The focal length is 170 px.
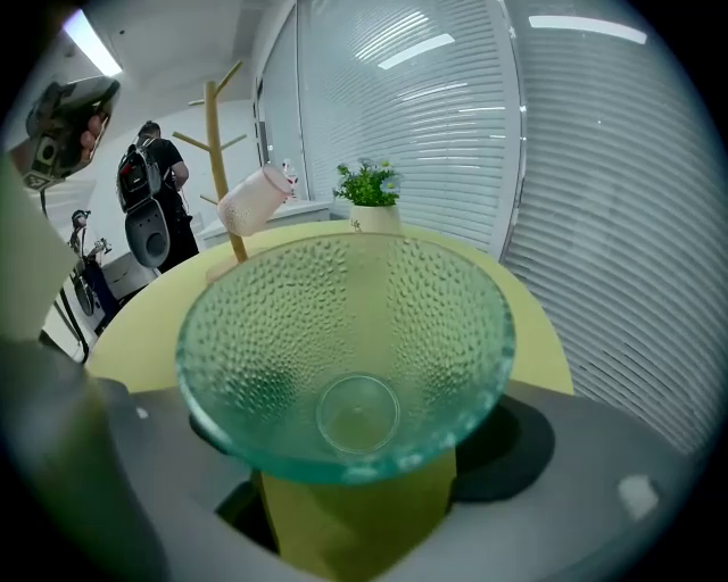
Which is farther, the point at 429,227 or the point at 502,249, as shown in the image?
the point at 429,227

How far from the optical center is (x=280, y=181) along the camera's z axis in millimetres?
215

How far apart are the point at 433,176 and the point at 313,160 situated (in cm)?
79.9

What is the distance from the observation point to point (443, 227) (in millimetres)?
447

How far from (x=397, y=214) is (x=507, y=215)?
240mm

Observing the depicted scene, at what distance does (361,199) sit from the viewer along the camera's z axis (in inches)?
12.80

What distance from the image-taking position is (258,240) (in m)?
0.468

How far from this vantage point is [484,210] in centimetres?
33.7

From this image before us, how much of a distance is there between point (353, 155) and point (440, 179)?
42.1 centimetres

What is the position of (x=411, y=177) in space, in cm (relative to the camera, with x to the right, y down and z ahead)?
(15.2, -33.9, 46.1)

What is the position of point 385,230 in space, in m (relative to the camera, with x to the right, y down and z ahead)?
(0.049, -0.123, 0.346)

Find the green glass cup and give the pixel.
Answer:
(354, 342)

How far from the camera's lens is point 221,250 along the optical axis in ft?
1.382

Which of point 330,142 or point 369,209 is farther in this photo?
point 330,142

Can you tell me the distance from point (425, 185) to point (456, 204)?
4.31 inches

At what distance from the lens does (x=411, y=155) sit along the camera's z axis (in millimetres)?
424

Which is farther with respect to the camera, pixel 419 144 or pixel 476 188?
pixel 419 144

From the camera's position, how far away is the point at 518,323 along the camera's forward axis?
0.143m
